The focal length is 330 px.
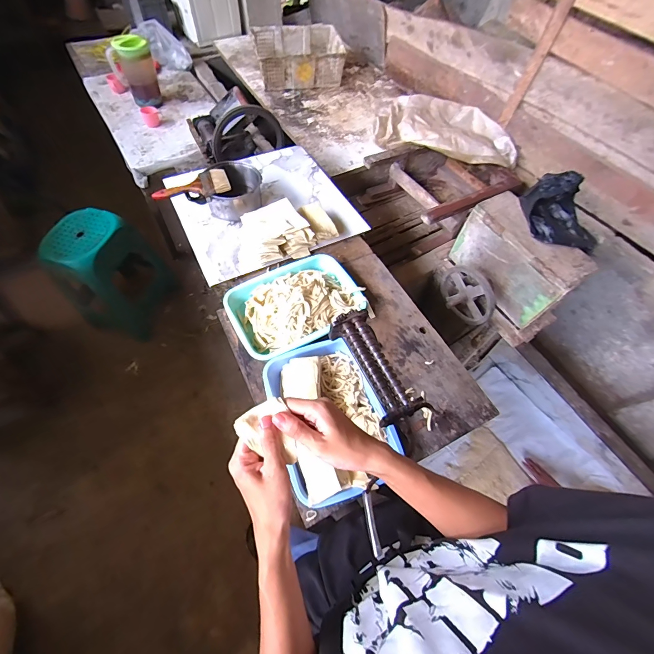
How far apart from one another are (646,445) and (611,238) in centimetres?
89.2

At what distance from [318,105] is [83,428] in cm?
190.4

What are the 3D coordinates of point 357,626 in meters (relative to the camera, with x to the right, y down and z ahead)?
(0.032, 0.313, 0.347)

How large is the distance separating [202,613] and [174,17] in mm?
3094

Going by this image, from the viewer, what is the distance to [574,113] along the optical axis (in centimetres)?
132.5

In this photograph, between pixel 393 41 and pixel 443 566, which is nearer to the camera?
pixel 443 566

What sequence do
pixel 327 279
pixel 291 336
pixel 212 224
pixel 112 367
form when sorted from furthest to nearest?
pixel 112 367
pixel 212 224
pixel 327 279
pixel 291 336

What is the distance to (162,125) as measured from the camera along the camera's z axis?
5.424ft

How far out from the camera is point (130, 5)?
1.863 meters

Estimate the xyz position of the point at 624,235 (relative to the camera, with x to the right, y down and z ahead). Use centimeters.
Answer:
(119.6, -36.9, 133.9)

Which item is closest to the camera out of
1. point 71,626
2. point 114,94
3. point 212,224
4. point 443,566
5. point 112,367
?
point 443,566

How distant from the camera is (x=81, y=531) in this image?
4.033 ft

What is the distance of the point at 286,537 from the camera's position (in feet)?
1.221

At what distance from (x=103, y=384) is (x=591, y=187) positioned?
226.8cm

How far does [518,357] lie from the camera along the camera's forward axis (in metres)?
1.542

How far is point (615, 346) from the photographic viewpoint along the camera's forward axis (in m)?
1.526

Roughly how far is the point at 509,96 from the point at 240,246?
143.5cm

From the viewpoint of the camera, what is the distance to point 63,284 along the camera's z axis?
1.457 metres

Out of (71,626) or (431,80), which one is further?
(431,80)

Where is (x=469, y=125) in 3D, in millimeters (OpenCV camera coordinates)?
(693, -977, 1614)

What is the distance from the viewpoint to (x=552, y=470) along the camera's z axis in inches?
54.54

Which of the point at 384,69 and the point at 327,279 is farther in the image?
the point at 384,69

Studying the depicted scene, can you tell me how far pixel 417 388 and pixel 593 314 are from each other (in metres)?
1.305
